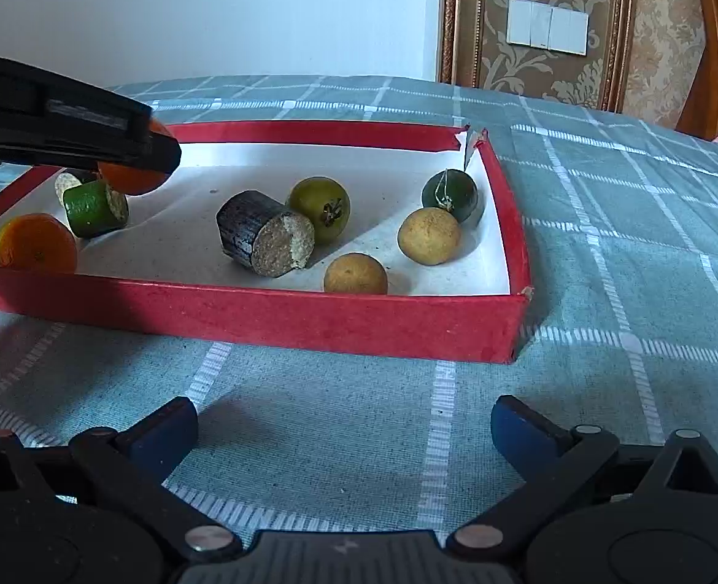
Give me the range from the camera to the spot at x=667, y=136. 49.6 centimetres.
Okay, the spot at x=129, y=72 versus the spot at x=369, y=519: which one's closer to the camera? The spot at x=369, y=519.
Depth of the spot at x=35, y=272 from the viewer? 16.5 centimetres.
